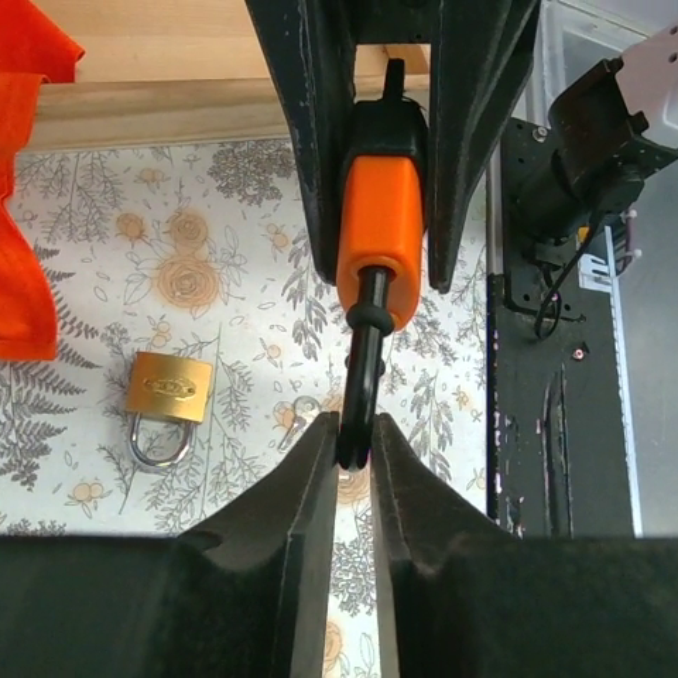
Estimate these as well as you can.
Q1. Width of the padlock please.
a: 4.7 cm
b: 1.1 cm
c: 2.2 cm
d: 9.8 cm
A1. a

Q2. how long is the padlock actually, not in the image
a: 4.5 cm
b: 2.9 cm
c: 1.9 cm
d: 7.0 cm
A2. d

Q3. Give me the depth of the padlock.
a: 38.1 cm
b: 9.3 cm
c: 77.1 cm
d: 18.8 cm
A3. a

